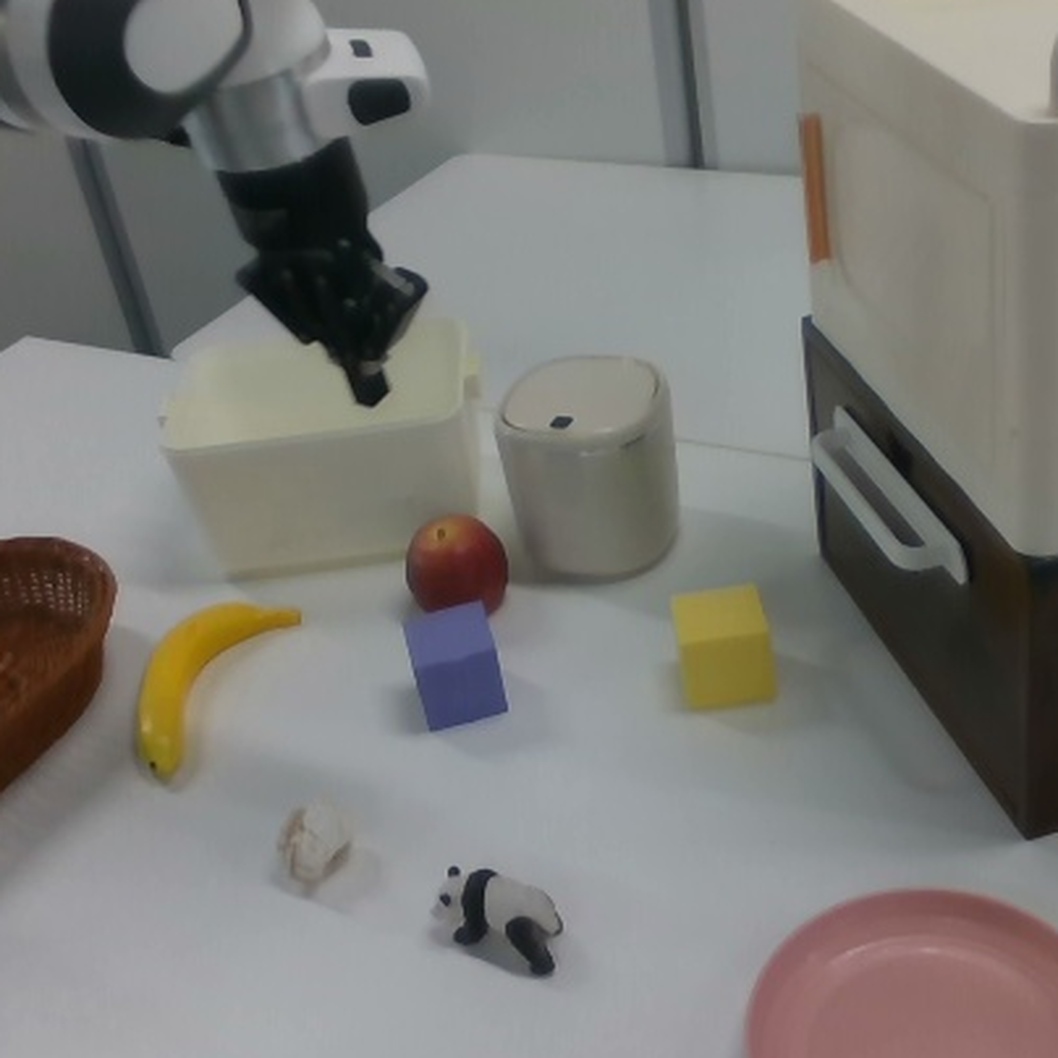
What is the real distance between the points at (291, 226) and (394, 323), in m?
0.08
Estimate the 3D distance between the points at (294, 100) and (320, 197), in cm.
5.9
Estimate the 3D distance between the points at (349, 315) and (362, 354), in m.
0.03
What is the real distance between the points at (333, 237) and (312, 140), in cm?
5.9
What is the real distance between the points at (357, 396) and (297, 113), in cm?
20.2
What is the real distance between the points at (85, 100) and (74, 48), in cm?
2.4
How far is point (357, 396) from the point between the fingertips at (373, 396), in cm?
1.3
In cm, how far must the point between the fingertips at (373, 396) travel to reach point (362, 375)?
2.6
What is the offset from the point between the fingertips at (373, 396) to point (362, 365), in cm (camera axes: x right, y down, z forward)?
-0.1, -1.6, -2.9
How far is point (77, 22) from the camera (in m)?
0.69
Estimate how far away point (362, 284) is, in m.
0.90
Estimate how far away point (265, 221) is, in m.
0.86
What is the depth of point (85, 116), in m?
0.72
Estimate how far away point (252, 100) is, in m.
0.80
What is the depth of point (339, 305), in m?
0.91
